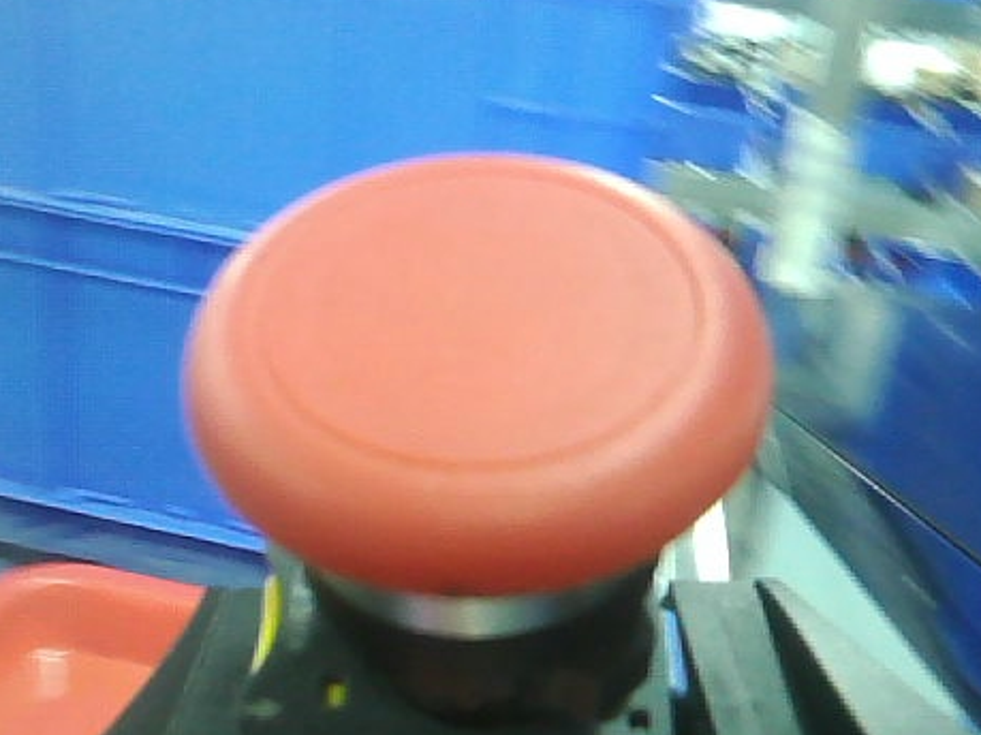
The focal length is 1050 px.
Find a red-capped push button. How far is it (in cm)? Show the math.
Position in the image: (479, 374)
Edges: (189, 376), (770, 376)
Apparent size = 770 - 189 = 581 px
Physical size ≈ 4.4 cm
Distance from the camera = focal length * physical size / apparent size = 1050 * 4.4 / 581 = 8.0 cm
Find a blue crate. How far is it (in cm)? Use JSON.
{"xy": [176, 58], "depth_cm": 47.6}
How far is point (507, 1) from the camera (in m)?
0.441
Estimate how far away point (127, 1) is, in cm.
47.2
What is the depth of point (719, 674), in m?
0.096
